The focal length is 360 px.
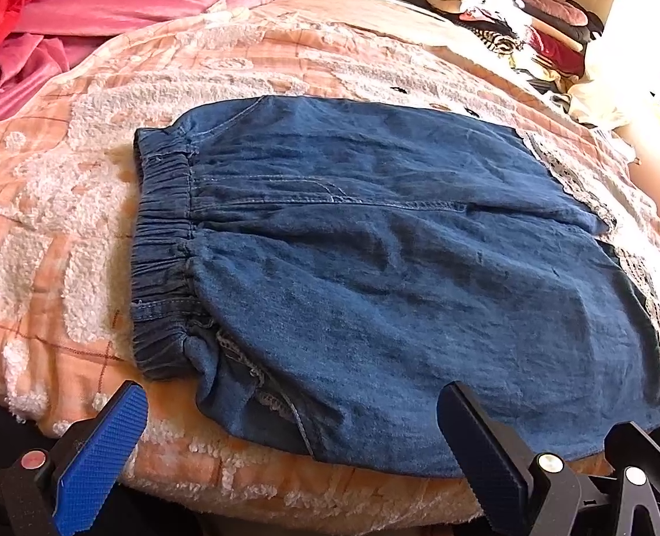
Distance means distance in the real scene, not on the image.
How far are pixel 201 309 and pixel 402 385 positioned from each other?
0.110 m

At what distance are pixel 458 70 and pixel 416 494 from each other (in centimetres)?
76.4

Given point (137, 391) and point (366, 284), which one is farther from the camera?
point (366, 284)

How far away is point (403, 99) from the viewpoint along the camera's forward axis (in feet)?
1.357

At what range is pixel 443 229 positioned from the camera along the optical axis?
239 millimetres

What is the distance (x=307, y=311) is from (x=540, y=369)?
167mm

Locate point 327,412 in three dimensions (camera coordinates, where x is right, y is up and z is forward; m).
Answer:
(0.000, -0.065, 0.152)

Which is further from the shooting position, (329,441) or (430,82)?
(430,82)

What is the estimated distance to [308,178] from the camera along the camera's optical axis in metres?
0.238

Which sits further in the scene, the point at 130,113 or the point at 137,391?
the point at 130,113

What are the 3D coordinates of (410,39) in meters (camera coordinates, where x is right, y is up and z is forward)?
(0.219, 0.580, 0.767)

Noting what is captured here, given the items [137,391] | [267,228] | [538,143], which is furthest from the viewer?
[538,143]

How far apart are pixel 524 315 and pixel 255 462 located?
0.198m

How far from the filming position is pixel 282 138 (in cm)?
25.8

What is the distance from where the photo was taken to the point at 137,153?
24.8cm

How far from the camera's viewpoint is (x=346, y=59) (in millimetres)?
501

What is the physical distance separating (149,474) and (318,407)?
0.104m

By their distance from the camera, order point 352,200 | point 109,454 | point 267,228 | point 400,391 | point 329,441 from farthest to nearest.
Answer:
point 352,200 → point 267,228 → point 400,391 → point 329,441 → point 109,454

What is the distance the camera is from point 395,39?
718 millimetres

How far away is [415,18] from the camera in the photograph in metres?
1.118

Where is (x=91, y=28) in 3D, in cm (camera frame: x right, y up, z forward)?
(-36.1, 39.5, 38.1)

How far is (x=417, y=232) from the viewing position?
0.730 feet

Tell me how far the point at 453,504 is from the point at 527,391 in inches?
3.51
